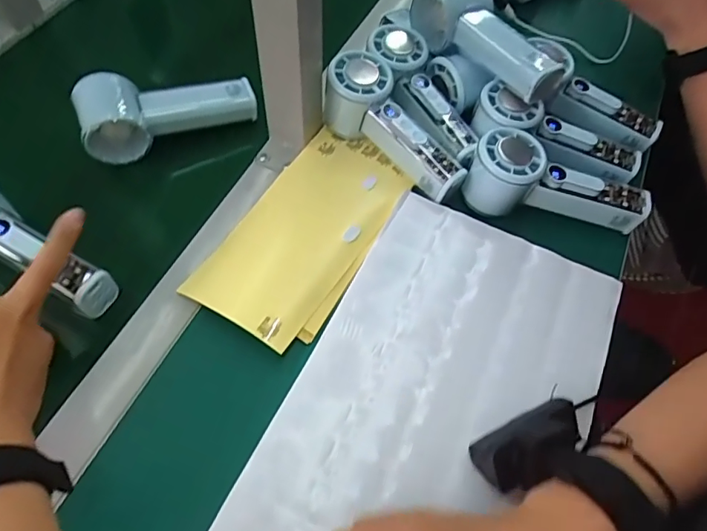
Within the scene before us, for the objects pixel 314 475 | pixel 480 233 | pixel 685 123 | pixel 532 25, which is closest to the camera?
pixel 314 475

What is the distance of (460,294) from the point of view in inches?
15.45

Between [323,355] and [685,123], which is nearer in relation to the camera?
[323,355]

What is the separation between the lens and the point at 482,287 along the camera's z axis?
39.6 cm

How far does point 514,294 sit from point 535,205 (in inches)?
3.76

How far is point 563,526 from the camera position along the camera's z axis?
0.833ft

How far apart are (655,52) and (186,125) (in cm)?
51.1

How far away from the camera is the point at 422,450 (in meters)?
0.330

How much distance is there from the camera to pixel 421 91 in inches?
18.16

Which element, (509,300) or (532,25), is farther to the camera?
(532,25)

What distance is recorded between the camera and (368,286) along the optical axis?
0.393m

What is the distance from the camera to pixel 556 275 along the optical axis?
412mm

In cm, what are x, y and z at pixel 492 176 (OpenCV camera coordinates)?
(11.4, -7.2, 40.7)

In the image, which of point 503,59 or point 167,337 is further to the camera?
point 503,59

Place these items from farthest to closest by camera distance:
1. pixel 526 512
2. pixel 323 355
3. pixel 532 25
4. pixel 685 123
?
pixel 532 25 → pixel 685 123 → pixel 323 355 → pixel 526 512

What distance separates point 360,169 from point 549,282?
193 millimetres

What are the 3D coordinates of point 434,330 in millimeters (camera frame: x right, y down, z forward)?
(61, 49, 377)

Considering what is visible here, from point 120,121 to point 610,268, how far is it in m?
0.455

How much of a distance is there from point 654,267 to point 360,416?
54.7 cm

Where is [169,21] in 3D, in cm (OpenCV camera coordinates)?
(-26.6, -35.4, 73.5)

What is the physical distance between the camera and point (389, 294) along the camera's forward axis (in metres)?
0.392

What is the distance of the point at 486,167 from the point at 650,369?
0.587 metres

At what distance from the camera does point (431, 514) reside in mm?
263
